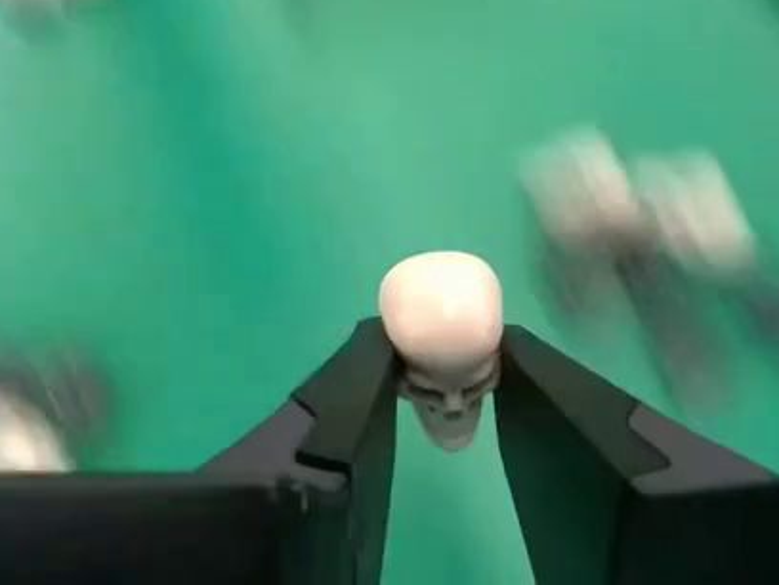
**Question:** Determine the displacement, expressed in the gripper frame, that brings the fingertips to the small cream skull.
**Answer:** 0.3 centimeters to the left / 1.2 centimeters up / 1.5 centimeters back.

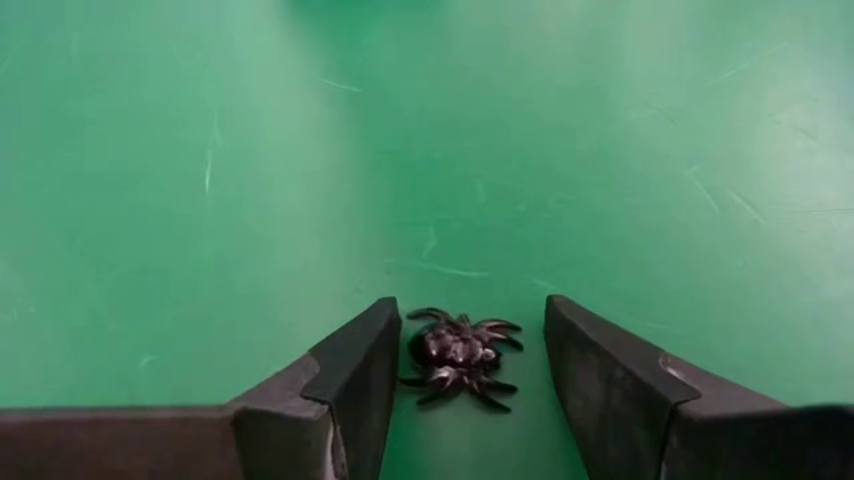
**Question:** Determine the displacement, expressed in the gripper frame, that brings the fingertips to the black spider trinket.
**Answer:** 0.4 centimeters to the left / 0.5 centimeters down / 1.0 centimeters back.

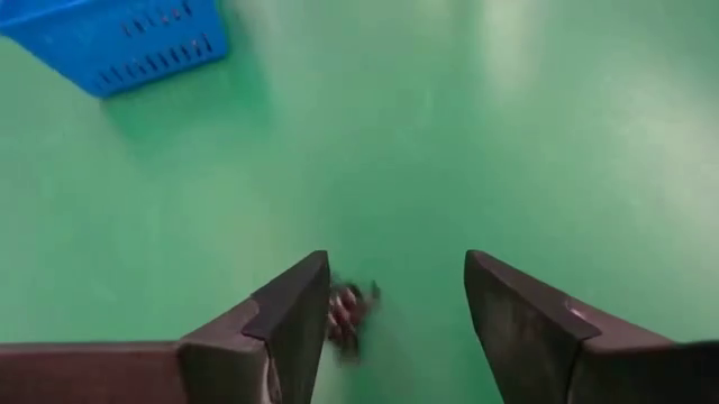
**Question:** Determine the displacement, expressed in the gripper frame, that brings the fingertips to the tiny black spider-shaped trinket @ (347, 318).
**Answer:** 1.6 centimeters to the left / 2.8 centimeters down / 1.4 centimeters forward.

